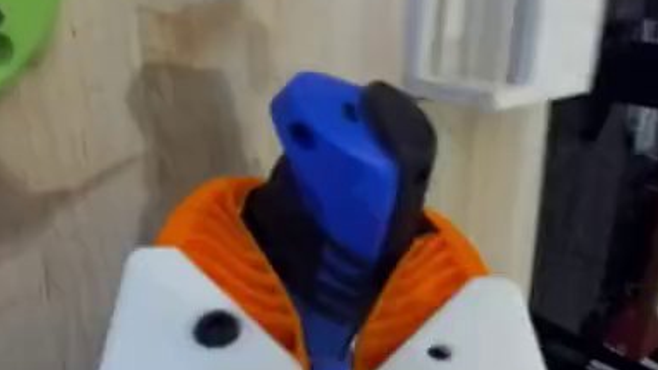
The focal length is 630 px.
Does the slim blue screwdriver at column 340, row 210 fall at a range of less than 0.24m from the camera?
yes
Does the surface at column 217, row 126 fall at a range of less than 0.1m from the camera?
no
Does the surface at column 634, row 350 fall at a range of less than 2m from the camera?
yes
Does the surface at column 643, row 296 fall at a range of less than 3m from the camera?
yes
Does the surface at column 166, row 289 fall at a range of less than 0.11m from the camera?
no
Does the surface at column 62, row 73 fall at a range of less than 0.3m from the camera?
yes
